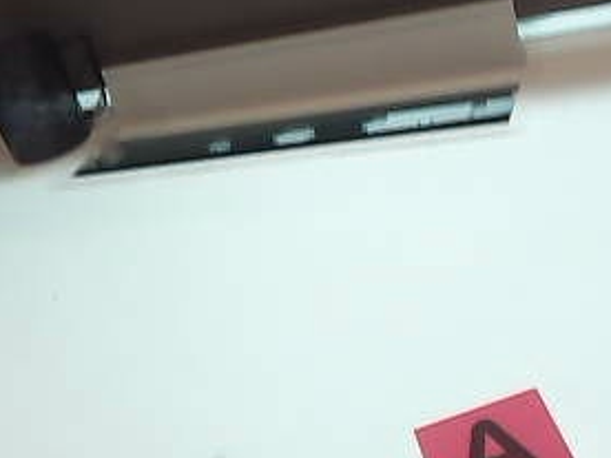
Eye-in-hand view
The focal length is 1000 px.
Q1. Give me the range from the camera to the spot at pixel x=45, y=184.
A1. 32.7 in.

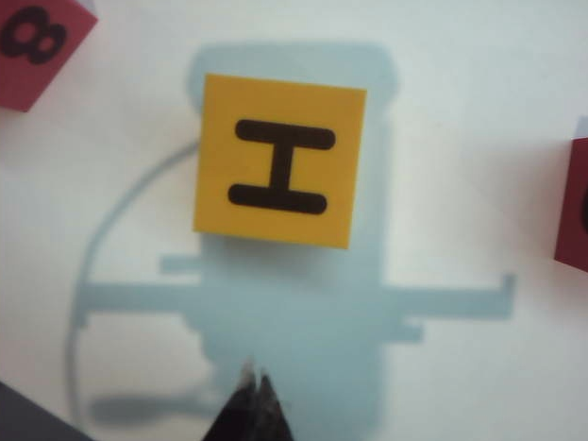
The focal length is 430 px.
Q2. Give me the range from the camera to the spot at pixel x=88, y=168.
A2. 7.1 in.

